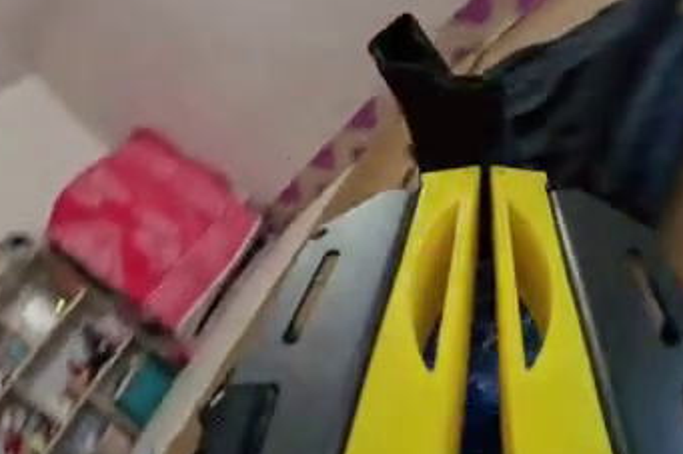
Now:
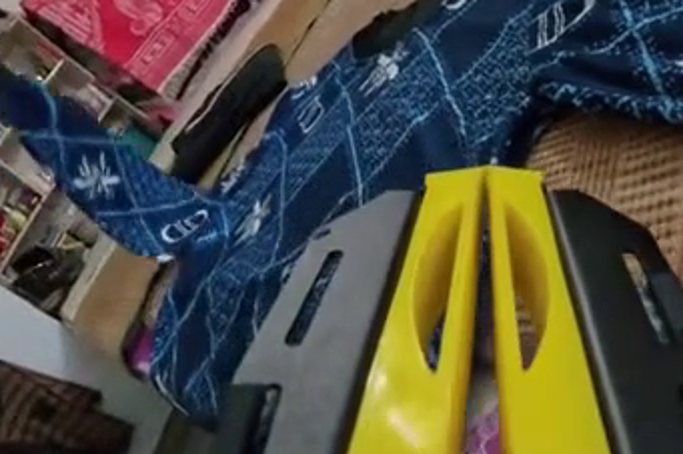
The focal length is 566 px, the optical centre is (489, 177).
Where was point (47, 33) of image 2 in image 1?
[68, 263]
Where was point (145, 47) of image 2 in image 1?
[164, 284]
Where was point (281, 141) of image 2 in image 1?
out of view
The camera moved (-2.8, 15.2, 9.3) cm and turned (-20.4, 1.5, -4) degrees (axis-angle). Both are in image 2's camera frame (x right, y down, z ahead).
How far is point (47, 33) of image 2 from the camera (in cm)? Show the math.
In image 1: (68, 263)
Lens distortion: too large to triangulate
Depth ≈ 240.8 cm
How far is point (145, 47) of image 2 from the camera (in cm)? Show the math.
In image 1: (164, 284)
Lens distortion: too large to triangulate
Depth ≈ 256.8 cm
